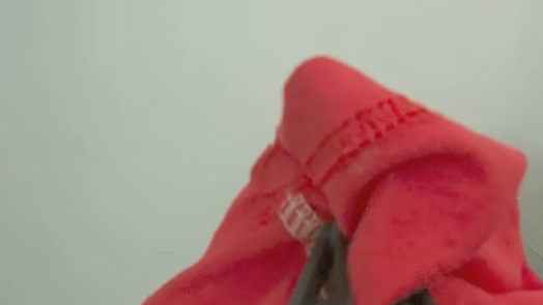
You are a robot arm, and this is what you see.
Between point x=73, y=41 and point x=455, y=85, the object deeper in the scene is point x=455, y=85.
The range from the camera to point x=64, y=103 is 60.0 centimeters.
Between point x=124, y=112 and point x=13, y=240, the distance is 20.5 centimeters.
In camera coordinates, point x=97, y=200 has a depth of 65.9 centimeters.
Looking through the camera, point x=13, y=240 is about 64.2 centimeters away.
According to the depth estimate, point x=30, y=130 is 59.8 centimeters from the camera.
